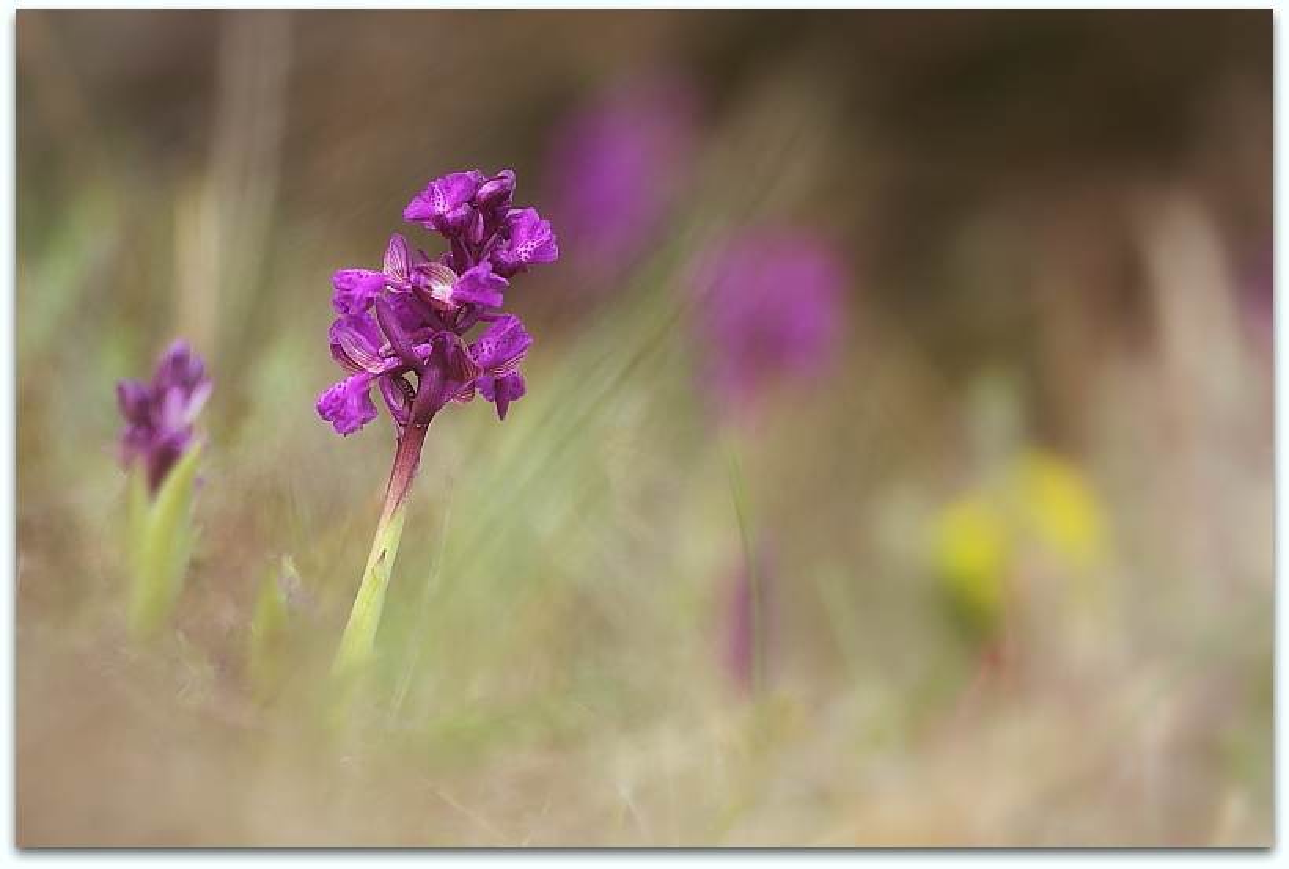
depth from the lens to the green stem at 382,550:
27 cm
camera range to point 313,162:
38 cm
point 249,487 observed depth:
32 cm
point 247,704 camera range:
30 cm
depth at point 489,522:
32 cm
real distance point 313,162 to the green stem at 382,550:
14 cm
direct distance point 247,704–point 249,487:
4 cm
